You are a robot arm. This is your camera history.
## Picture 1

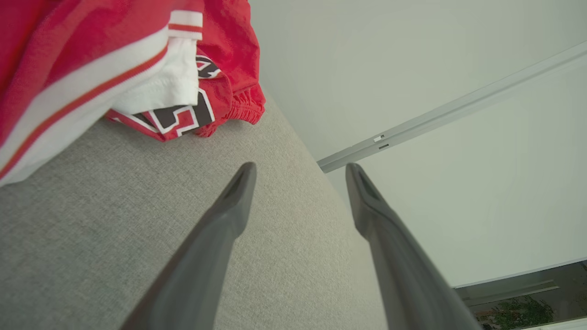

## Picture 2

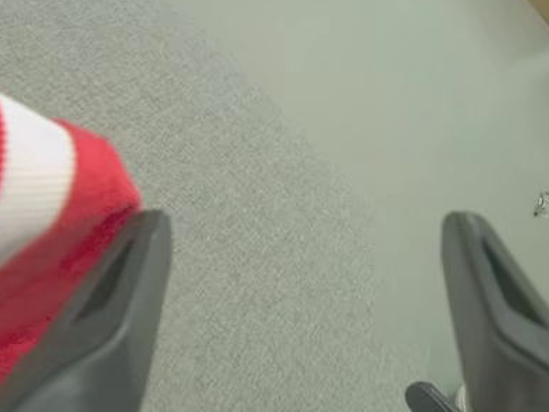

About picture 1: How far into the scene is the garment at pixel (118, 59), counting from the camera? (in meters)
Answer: 0.100
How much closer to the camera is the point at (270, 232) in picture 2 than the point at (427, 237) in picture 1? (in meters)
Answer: 0.631
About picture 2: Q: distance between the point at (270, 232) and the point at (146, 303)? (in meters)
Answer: 0.287
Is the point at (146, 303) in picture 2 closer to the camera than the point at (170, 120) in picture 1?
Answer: yes
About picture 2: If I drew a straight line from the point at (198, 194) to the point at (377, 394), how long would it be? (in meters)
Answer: 0.143
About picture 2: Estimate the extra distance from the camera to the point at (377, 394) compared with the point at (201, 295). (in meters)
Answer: 0.054
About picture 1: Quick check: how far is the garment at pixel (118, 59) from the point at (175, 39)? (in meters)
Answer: 0.047
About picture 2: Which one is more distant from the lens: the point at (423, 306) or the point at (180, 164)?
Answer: point at (423, 306)
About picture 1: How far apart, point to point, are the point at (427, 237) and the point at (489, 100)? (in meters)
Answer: 0.640
